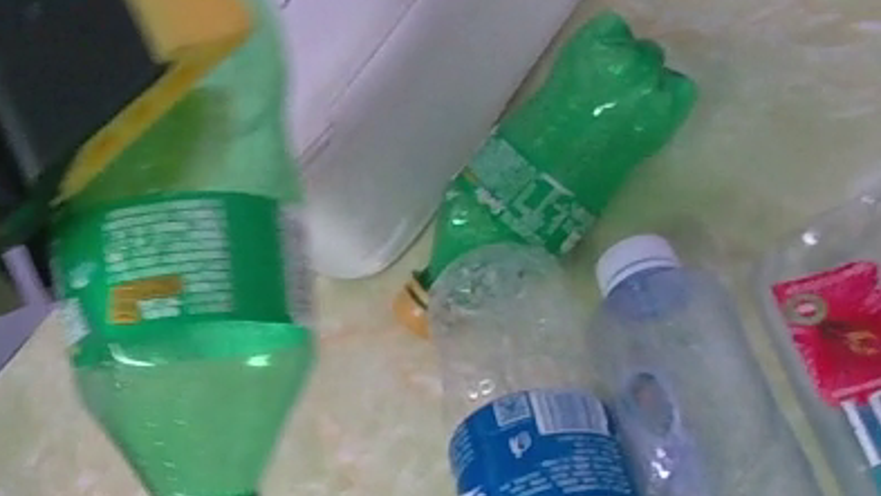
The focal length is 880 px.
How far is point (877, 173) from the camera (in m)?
0.35
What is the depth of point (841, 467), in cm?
26.4
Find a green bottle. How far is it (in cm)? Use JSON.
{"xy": [608, 106], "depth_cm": 35.8}
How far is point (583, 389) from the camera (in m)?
0.32
